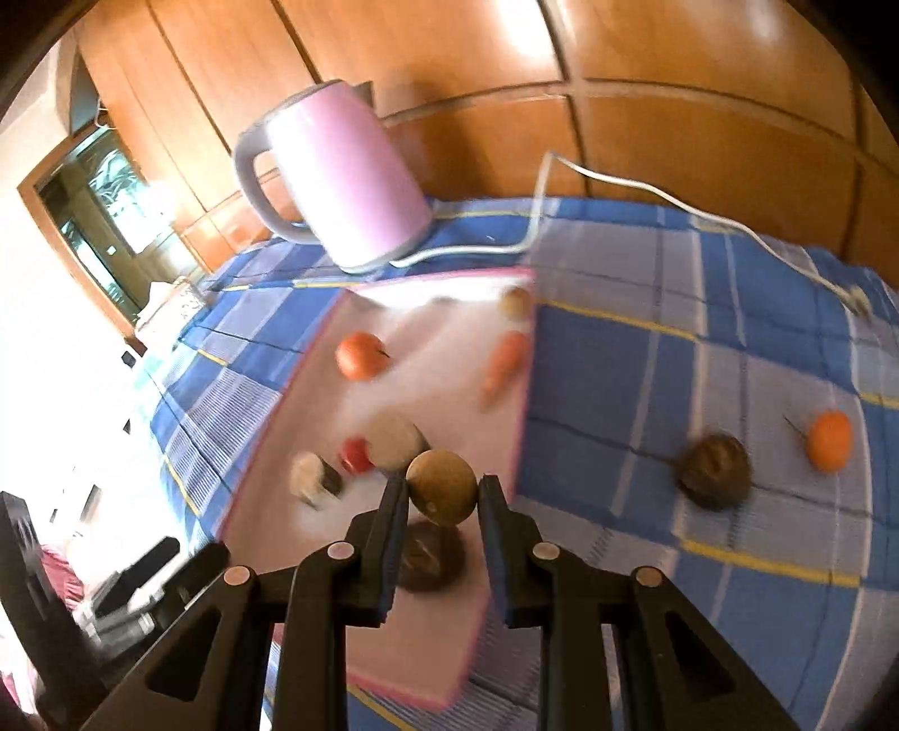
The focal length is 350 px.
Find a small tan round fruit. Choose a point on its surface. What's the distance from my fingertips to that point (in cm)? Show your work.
Where the fingertips would meet: at (445, 487), depth ~ 12.9 cm
Small tan round fruit: at (441, 481), depth ~ 11.6 cm
Ahead = object depth - fingertip depth = 11.6 - 12.9 = -1.3 cm
Right of the fingertips ~ -0.1 cm
Down from the fingertips ~ -0.6 cm
Distance = sqrt(ahead**2 + right**2 + down**2) = sqrt((-1.3)**2 + (-0.1)**2 + (-0.6)**2) = 1.4 cm
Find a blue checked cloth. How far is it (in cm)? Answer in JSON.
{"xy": [672, 331], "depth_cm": 21.9}
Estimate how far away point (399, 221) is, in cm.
36.6
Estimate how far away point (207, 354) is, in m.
0.471
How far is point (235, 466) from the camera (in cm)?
27.4
